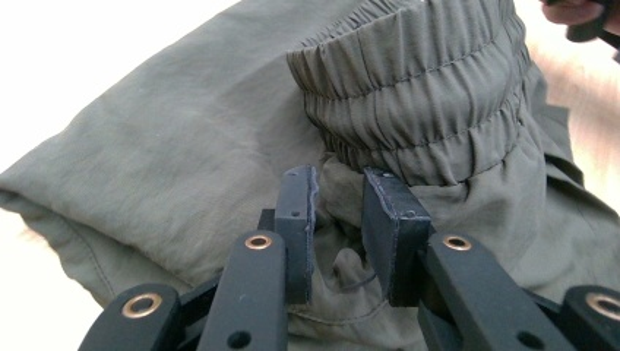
Of the surface at (303, 62) and the surface at (590, 233), which is a longer way from the camera?
Answer: the surface at (590, 233)
what depth is the gathered waistband at (417, 94) at
Roughly is fine.
Answer: roughly 11 cm
From the surface at (323, 183), how far is the gathered waistband at (417, 94)? Roughly is fine.
Answer: roughly 5 cm
What's the depth to the surface at (247, 177)? Roughly is fine.
Answer: roughly 15 cm
Is the surface at (294, 309) nearer to the camera than the surface at (323, 183), or the other way round?
Answer: the surface at (294, 309)
Is the separation between the surface at (459, 186) and the camera under 9 cm? (Y/N)
Answer: N
How far is the surface at (199, 206) from where the picture was taken? Roughly is fine.
Answer: roughly 13 cm
In three-dimensional space, how far apart are the surface at (294, 309) and the surface at (459, 186)? Roughly is fine.
Answer: roughly 7 cm
